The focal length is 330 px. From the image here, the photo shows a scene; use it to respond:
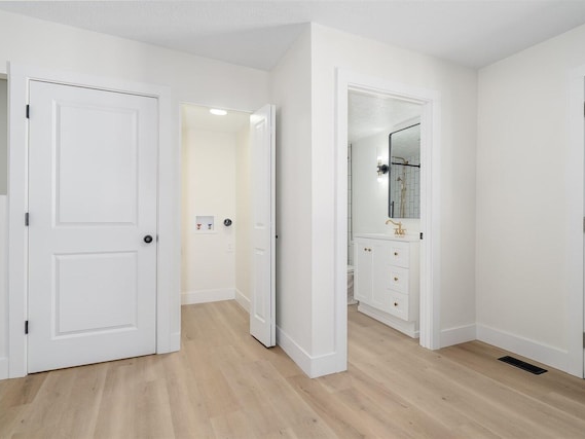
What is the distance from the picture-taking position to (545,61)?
2.52 meters

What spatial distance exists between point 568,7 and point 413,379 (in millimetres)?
2661

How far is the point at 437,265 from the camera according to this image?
9.27 feet

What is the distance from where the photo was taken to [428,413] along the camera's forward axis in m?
1.85

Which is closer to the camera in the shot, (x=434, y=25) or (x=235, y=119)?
(x=434, y=25)

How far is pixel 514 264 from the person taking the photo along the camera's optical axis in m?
2.74

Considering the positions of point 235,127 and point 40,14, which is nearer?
point 40,14

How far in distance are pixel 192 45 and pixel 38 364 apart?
2651 millimetres

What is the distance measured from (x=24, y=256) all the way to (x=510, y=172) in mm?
3810

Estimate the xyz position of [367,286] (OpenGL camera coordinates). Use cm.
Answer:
(85, -76, -371)

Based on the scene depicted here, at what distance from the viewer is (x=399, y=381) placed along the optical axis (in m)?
2.23

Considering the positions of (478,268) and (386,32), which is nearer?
(386,32)

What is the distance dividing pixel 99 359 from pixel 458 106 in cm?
365

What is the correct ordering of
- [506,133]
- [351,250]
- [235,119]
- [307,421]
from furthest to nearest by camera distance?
[351,250]
[235,119]
[506,133]
[307,421]

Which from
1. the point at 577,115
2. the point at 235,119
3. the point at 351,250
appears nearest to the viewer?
the point at 577,115

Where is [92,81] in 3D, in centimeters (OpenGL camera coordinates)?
(-150, 103, -252)

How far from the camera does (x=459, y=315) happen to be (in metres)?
2.95

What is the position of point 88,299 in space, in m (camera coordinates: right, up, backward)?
(-1.53, -0.61, -2.54)

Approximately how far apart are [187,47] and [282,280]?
6.83 ft

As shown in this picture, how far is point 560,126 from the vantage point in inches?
95.0

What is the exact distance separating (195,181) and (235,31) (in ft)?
7.56

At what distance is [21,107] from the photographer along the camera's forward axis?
236 centimetres

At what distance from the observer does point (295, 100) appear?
2.58 metres
